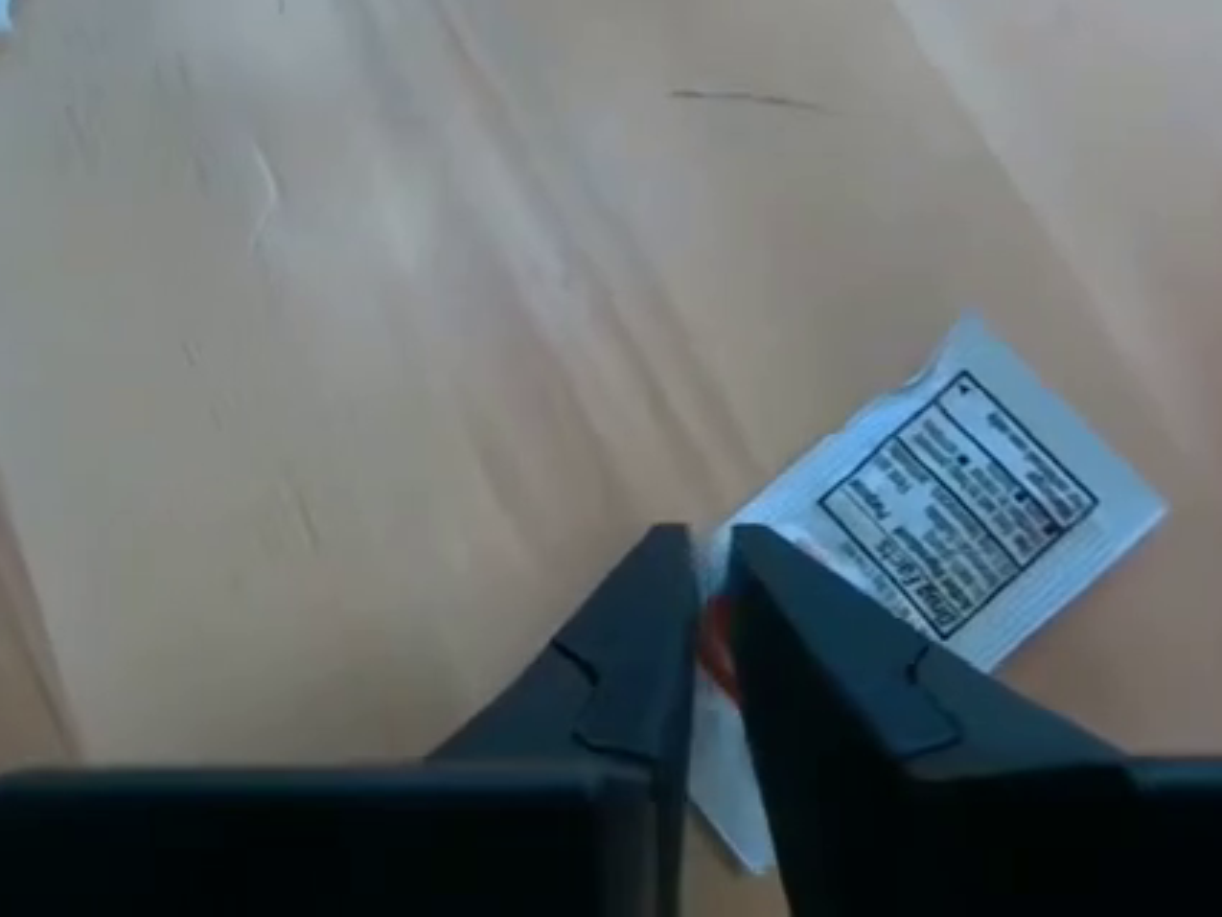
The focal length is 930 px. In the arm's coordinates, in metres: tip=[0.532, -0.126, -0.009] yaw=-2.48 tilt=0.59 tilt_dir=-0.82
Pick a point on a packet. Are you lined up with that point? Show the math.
Packet: at (953, 492)
Spot straight below the gripper: (719, 559)
Gap right in the image ≈ 0.026 m
Gap up in the image ≈ 0.008 m
Image right, in the arm's axes = (cos(yaw), sin(yaw)) = (cos(-2.48), sin(-2.48)) = (-0.789, -0.614)
Image up, in the arm's axes = (-sin(yaw), cos(yaw)) = (0.614, -0.789)
Move = gap right · image right + gap up · image up = 0.026 · (-0.789, -0.614) + 0.008 · (0.614, -0.789) = (-0.016, -0.022) m
New position = tip + move = (0.532, -0.126) + (-0.016, -0.022) = (0.516, -0.148) m
Distance to move = √((-0.016)² + (-0.022)²) = 0.027 m
Lined up (within 0.02 m)? 0.027 ≥ 0.02, so no
